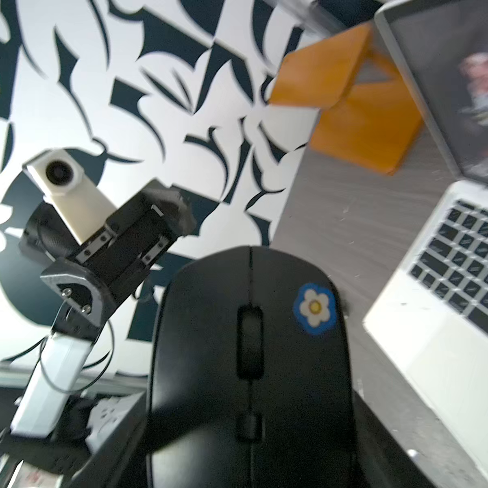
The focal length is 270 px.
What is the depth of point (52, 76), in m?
0.560
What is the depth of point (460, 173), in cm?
30.5
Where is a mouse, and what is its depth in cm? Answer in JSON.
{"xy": [286, 438], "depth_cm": 6.6}
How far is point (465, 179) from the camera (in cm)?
30.9
